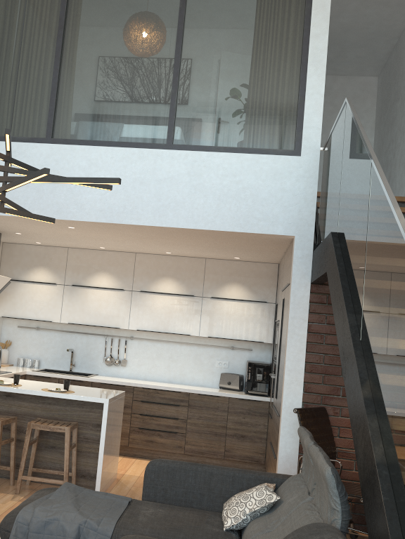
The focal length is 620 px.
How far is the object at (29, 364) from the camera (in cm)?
797.2
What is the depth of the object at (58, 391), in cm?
567.5
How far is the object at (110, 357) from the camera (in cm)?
784.9
